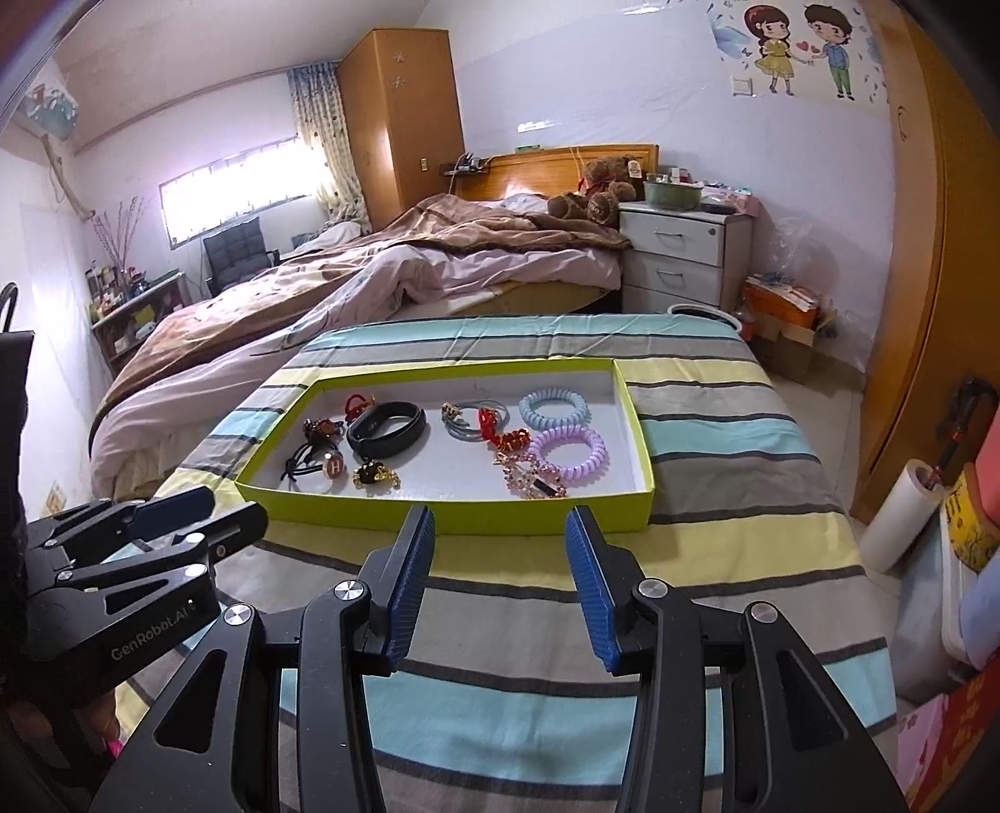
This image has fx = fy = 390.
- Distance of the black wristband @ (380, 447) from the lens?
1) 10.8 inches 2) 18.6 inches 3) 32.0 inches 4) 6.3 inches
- 1)
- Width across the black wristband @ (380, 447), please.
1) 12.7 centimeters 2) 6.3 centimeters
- 2)
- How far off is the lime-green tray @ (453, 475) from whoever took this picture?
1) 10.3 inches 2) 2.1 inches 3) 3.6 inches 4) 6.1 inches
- 1)
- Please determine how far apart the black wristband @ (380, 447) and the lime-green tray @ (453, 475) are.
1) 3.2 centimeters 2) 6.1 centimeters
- 2)
